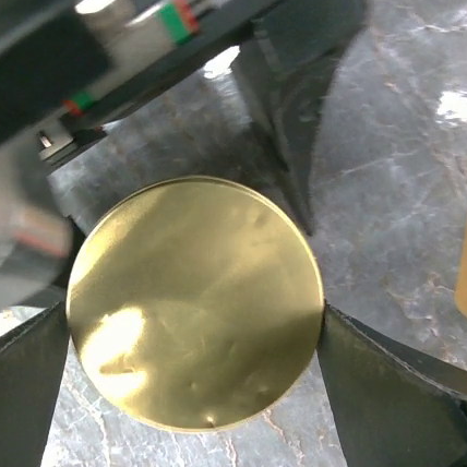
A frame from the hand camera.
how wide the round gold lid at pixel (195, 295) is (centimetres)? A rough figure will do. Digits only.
8
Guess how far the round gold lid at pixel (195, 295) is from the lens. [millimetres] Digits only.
131
